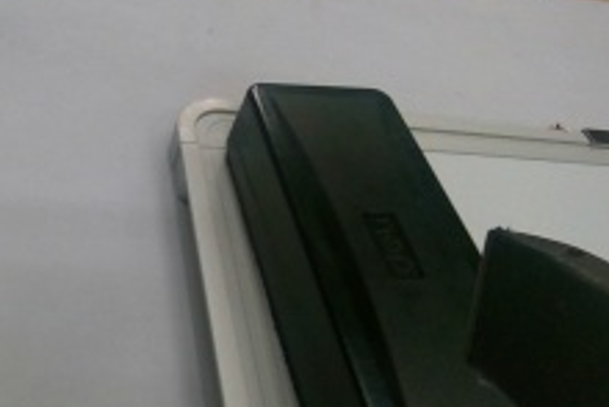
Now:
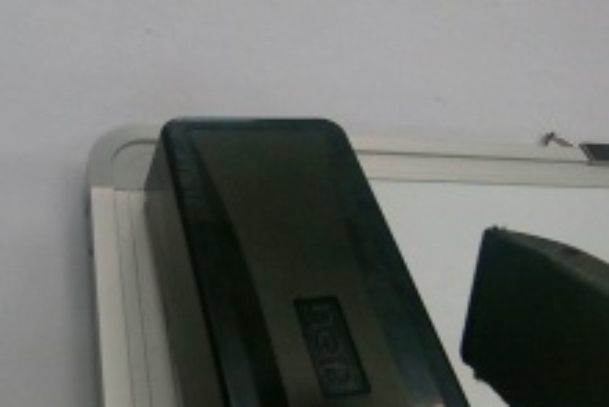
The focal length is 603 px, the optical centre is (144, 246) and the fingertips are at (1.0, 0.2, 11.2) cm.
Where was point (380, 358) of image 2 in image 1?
[431, 255]
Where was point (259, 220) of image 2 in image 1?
[330, 157]
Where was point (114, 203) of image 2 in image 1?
[201, 157]
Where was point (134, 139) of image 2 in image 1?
[211, 109]
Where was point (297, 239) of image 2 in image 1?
[361, 172]
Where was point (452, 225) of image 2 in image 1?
[477, 189]
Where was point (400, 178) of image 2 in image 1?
[436, 150]
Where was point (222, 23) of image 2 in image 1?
[271, 26]
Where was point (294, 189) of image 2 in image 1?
[356, 137]
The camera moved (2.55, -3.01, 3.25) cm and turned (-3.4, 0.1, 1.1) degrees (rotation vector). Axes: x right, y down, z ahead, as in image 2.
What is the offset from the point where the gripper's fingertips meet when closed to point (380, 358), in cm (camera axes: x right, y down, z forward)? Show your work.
Same point in image 1: (431, 255)
Lens distortion: small
With the camera's turn undone = (431, 255) rotated by (3.4, -0.1, -1.1) degrees = (430, 214)
Shift in y = 214 - 358 = -144 px
Pixels from centre = 214 - 246 = -32 px
Depth = (focal length · move down - pixels from centre · move ahead) / shift = (603 · (-3.01) - (-32) · 3.25) / (-144) = (-1815.03 - (-104)) / (-144) = -1711.03 / (-144) = 11.9 cm
Right of the camera = (x - centre x) · depth / focal length = (380 - 144) · 11.9 / 603 = 4.7 cm
Down from the camera = (y - centre y) · depth / focal length = (358 - 246) · 11.9 / 603 = 2.2 cm
Offset = (right, down, depth) - fingertips = (4.7, 2.2, 11.9) - (1.0, 0.2, 11.2) = (3.7, 2.0, 0.7) cm
Between the fingers? no
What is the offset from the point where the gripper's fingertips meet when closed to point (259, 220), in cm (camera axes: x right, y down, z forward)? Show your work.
Same point in image 1: (330, 157)
Lens distortion: small
With the camera's turn undone = (330, 157) rotated by (3.4, -0.1, -1.1) degrees = (329, 117)
Shift in y = 117 - 220 = -103 px
Pixels from centre = 117 - 246 = -129 px
Depth = (focal length · move down - pixels from centre · move ahead) / shift = (603 · (-3.01) - (-129) · 3.25) / (-103) = (-1815.03 - (-419.25)) / (-103) = -1395.78 / (-103) = 13.6 cm
Right of the camera = (x - centre x) · depth / focal length = (259 - 144) · 13.6 / 603 = 2.6 cm
Down from the camera = (y - centre y) · depth / focal length = (220 - 246) · 13.6 / 603 = -0.6 cm
Offset = (right, down, depth) - fingertips = (2.6, -0.6, 13.6) - (1.0, 0.2, 11.2) = (1.6, -0.8, 2.4) cm
Between the fingers? no
